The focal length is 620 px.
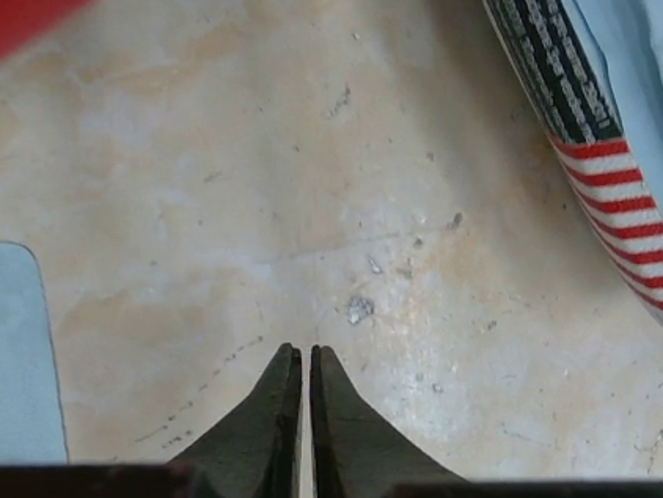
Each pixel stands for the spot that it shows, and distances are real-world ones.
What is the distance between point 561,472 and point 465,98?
13.6cm

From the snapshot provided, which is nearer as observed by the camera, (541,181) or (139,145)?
(139,145)

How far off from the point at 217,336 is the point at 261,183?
0.05m

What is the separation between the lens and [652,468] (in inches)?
9.07

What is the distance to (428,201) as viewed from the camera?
0.20 metres

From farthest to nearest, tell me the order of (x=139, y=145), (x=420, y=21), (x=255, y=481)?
(x=420, y=21), (x=139, y=145), (x=255, y=481)

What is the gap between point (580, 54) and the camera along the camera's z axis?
0.15 m

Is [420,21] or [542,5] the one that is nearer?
[542,5]

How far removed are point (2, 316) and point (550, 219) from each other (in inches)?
6.95

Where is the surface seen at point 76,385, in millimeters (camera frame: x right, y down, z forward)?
(-74, 40, 173)

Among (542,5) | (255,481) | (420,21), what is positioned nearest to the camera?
(255,481)

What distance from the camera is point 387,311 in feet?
0.65

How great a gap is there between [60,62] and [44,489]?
0.16m

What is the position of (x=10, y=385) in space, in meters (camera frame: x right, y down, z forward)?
(-0.091, 0.039, 0.167)

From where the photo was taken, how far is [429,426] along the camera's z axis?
0.20 m

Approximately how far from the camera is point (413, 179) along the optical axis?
20.0 centimetres

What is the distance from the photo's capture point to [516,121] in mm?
210

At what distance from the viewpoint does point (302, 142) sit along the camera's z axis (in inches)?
7.49

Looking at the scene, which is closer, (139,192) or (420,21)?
(139,192)

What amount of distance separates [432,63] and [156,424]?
0.14 meters

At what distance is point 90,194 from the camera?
17.3 centimetres

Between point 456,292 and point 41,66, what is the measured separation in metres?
0.14

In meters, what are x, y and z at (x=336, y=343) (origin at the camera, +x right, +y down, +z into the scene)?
(0.002, 0.030, 0.195)
